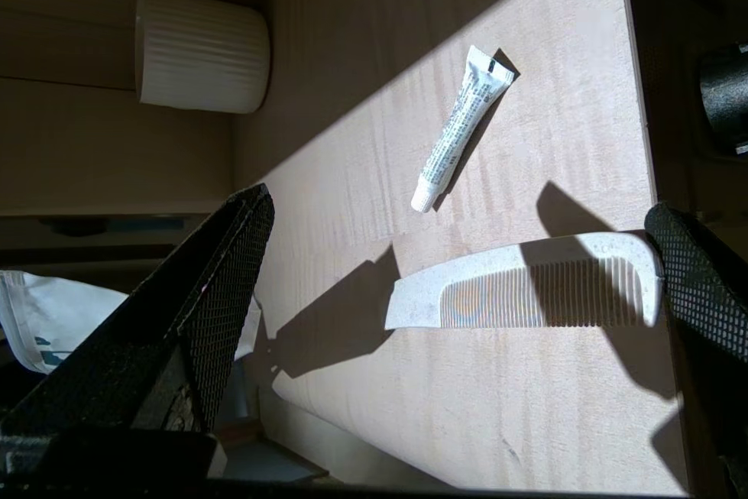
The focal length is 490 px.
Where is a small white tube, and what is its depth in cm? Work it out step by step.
Pixel: (461, 127)
Edges: (412, 196), (495, 58)
Size in the image = √((495 - 412)² + (196 - 58)²) = 161 px
Actual size ≈ 6.8 cm
Distance from the camera = focal length · actual size / size in the image = 490 · 6.8 / 161 = 20.7 cm
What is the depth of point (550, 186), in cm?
16.6
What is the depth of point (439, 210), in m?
0.219
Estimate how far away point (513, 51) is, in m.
0.179
